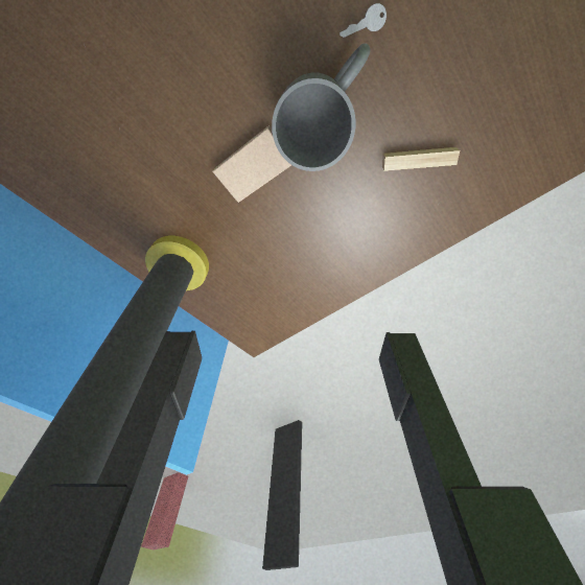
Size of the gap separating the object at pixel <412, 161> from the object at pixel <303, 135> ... 5.4cm
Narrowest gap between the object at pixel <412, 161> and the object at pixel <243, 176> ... 10.6cm
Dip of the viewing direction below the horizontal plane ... 50°
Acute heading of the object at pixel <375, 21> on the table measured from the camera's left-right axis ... 29°
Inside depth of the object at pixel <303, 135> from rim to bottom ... 6.4cm
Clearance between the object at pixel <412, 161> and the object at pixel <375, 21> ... 11.3cm
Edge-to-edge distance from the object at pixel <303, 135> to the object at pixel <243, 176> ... 0.9cm
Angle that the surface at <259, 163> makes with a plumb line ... 90°
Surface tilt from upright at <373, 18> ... 90°
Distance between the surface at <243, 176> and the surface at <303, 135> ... 8.3cm
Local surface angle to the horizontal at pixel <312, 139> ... 0°
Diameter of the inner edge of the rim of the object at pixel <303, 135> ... 7.0cm
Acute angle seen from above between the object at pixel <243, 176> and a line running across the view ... 35°
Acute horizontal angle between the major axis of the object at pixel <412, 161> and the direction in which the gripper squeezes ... 6°
